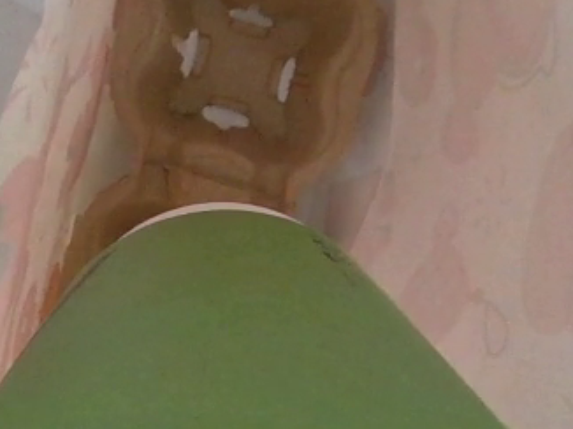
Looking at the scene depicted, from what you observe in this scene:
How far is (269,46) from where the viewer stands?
32.0 cm

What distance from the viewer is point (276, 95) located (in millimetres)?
321

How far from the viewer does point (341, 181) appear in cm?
32.9

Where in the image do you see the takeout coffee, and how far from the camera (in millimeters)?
(238, 403), 58 millimeters

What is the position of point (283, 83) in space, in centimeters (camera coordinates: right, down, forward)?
(-0.1, -6.0, 32.1)

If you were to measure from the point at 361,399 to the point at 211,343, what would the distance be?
19mm

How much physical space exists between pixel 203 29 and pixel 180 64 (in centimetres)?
1.9

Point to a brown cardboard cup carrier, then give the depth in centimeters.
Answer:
[245, 67], 31.9 centimeters

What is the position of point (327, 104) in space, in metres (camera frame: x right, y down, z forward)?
(0.018, -0.047, 0.301)

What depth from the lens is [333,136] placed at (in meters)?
0.30

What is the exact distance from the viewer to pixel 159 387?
2.53 inches

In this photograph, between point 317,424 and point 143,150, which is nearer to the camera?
point 317,424

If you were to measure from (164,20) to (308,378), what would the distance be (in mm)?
252

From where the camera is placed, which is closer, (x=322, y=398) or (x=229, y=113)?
(x=322, y=398)

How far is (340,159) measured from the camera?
31.2 centimetres

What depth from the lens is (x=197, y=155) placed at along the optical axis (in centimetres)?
29.9

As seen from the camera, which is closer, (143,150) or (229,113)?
(143,150)

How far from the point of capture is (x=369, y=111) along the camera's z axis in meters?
0.31
